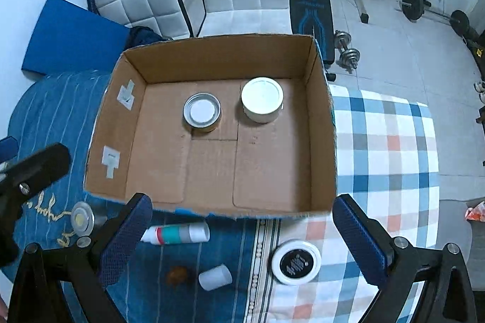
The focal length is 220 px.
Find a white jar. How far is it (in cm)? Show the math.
Location: (261, 98)
Edge pixels: (262, 77), (262, 123)
Size in pixels = 123 - 77 = 46 px
True size ≈ 7.5 cm
Distance = focal length · true size / size in pixels = 220 · 7.5 / 46 = 35.9 cm
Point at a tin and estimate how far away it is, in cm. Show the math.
Location: (202, 112)
Edge pixels: (183, 110), (220, 112)
Size in pixels = √((220 - 183)² + (112 - 110)²) = 37 px
True size ≈ 6.4 cm
Distance = focal length · true size / size in pixels = 220 · 6.4 / 37 = 38.1 cm
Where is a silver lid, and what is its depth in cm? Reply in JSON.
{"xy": [82, 218], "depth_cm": 28.8}
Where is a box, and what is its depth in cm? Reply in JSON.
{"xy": [321, 137], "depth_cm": 28.3}
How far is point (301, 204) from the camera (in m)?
0.309
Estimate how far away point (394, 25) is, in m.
1.334
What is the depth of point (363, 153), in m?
0.330
